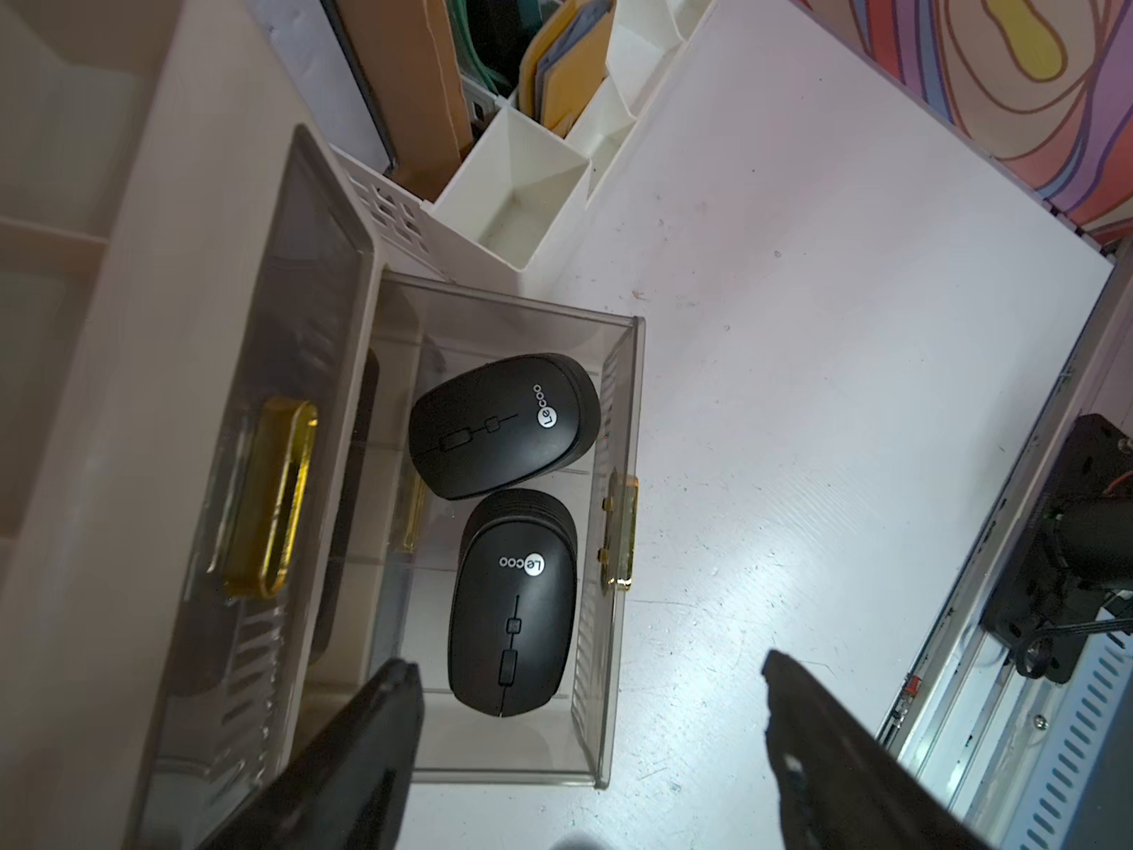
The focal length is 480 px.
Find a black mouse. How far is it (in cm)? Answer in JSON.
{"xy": [516, 564], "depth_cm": 23.1}
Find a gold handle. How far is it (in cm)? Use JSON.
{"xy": [285, 435], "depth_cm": 13.1}
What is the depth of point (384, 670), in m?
0.092
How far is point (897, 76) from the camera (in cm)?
49.1
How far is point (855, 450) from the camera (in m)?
0.374
